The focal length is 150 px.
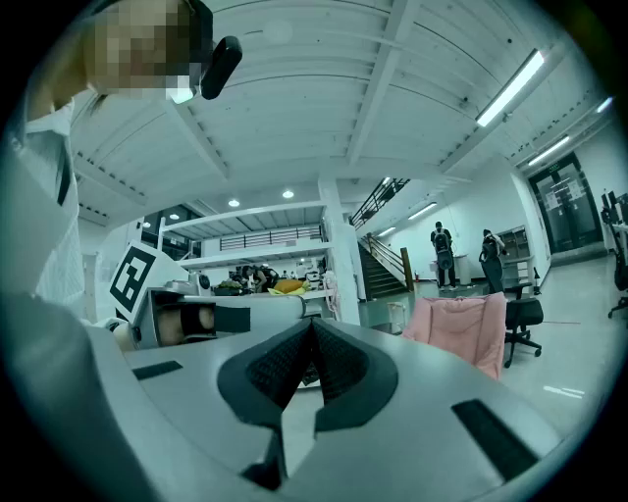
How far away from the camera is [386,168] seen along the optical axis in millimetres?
2155

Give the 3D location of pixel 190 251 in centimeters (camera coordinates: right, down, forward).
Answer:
(-181.8, 4.9, 183.6)

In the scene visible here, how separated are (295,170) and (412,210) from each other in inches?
159.58

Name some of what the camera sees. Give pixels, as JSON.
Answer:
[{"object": "staircase", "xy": [381, 260]}, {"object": "railed mezzanine", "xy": [250, 238]}]

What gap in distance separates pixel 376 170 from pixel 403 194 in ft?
6.20

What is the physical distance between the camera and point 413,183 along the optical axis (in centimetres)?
292.8

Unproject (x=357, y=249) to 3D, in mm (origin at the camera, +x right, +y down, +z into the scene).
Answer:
(1182, 35, 3833)

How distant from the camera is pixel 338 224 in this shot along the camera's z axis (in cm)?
180.0

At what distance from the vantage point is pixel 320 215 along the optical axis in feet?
5.51

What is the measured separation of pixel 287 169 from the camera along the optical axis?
2.09 meters

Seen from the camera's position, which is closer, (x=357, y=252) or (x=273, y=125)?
(x=273, y=125)

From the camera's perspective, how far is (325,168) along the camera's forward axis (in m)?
2.07

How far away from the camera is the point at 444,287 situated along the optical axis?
2.76 meters

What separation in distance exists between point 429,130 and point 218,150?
296.4 centimetres

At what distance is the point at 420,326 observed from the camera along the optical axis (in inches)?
32.16

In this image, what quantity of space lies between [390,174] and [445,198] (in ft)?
8.00

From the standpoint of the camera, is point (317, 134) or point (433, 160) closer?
point (317, 134)

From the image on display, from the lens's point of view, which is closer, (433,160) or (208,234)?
(208,234)
